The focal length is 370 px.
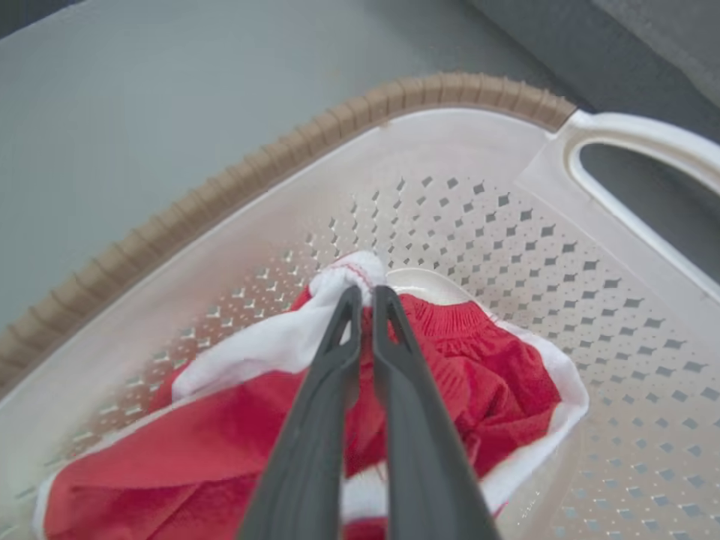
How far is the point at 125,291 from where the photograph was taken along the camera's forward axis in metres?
0.11

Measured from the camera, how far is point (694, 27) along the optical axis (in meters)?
0.18

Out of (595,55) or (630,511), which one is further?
(595,55)

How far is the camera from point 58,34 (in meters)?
0.29

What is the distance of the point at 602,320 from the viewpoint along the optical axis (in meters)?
0.18

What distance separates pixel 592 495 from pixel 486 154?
7.36 inches

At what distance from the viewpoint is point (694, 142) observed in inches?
4.56

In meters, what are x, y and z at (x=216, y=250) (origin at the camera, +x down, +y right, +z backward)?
(-0.007, -0.051, -0.131)

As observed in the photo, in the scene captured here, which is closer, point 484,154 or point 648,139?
point 648,139

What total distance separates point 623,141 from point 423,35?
27.0 cm

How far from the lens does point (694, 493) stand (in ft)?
0.47

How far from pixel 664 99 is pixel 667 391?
18.5 cm

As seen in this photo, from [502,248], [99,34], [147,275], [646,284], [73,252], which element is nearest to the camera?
[147,275]

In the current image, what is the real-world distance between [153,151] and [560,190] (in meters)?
0.27

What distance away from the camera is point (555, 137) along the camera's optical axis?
0.466 ft

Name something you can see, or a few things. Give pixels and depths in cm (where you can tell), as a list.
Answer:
- red garment [199,465]
- laundry basket [408,93]: 13.5 cm

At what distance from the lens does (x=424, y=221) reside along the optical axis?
207 mm

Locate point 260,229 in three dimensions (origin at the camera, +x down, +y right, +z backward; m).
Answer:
(-0.016, -0.038, -0.142)
